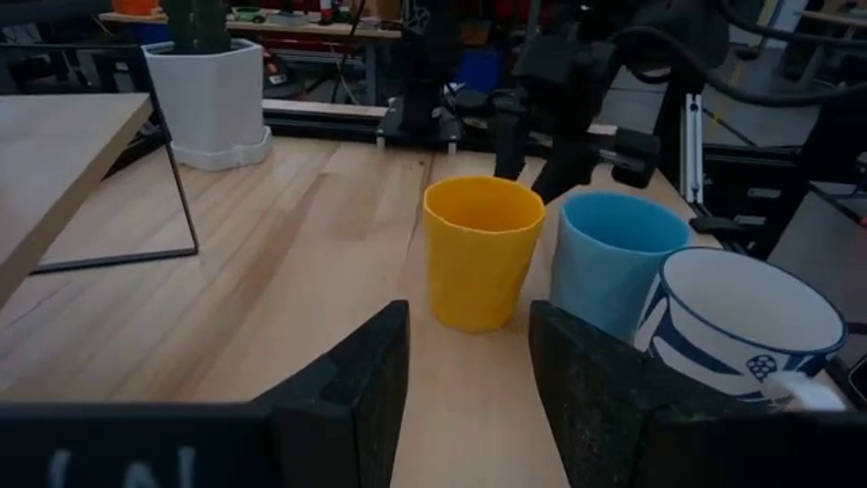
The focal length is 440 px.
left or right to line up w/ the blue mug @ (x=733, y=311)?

right

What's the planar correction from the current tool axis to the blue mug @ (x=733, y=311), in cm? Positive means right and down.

(16, 6)

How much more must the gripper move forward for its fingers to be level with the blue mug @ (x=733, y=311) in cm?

13

